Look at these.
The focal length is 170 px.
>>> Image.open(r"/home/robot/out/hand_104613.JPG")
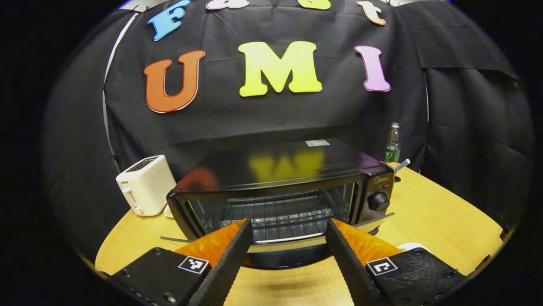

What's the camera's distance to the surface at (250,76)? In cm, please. 57.1 cm
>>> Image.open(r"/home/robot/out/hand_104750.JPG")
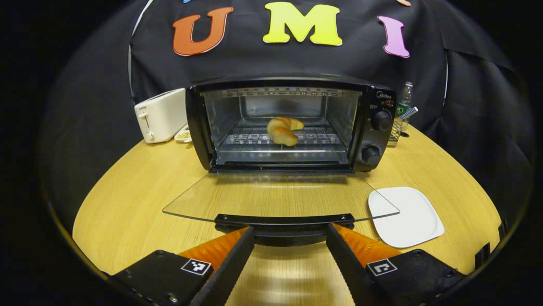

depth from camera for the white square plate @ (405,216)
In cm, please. 16.9 cm
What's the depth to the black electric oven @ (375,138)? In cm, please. 22.4 cm
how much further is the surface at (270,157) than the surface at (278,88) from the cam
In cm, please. 9.0 cm
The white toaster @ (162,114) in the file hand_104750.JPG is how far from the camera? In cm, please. 41.2 cm
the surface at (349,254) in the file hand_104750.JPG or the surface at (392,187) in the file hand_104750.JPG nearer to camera The surface at (349,254) in the file hand_104750.JPG
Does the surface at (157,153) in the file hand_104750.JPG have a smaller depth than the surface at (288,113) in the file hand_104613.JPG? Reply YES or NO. YES
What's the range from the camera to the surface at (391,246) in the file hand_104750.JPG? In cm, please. 13.7 cm
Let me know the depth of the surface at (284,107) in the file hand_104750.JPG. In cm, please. 42.9 cm
